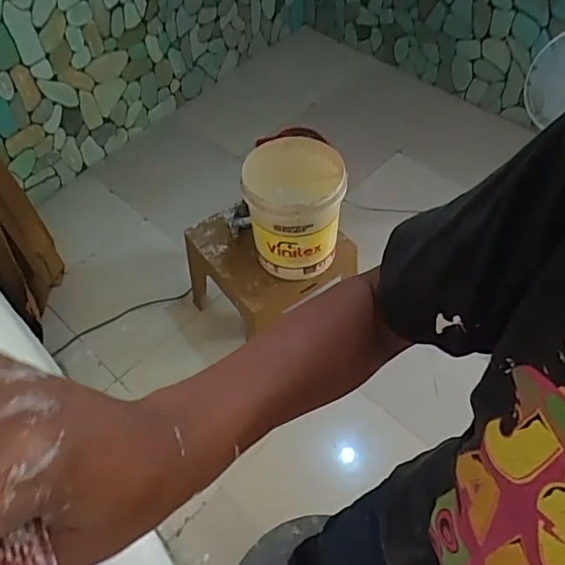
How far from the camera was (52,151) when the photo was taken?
2.390 meters

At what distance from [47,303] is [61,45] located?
41.13 inches

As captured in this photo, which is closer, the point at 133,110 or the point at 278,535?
the point at 278,535

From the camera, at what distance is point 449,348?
1.249 feet

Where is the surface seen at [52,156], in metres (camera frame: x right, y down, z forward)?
(-1.015, -0.558, 2.390)

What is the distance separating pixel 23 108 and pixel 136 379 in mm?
1175

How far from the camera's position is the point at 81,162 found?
250.0 cm

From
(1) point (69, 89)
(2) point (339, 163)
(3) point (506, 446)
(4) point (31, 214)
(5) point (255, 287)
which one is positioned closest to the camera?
(3) point (506, 446)

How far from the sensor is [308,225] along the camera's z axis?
159.3 cm

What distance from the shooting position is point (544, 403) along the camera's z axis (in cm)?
28.0

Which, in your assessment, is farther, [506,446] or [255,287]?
[255,287]

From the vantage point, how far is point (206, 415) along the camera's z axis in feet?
0.952

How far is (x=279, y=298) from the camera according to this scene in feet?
5.969

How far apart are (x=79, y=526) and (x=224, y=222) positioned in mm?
1731

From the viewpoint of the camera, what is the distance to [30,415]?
0.207 meters

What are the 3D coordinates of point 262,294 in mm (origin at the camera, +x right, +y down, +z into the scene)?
(-67, 38, 1769)

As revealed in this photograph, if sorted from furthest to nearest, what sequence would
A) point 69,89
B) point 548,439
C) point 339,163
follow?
1. point 69,89
2. point 339,163
3. point 548,439

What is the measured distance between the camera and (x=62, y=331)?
2373 mm

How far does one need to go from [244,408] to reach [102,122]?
251.8 cm

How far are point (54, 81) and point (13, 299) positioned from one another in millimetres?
1029

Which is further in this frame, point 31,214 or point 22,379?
point 31,214

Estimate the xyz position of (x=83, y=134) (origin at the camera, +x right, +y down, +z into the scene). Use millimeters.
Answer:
(-897, -669, 2446)

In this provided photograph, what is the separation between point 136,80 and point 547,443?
2738 mm
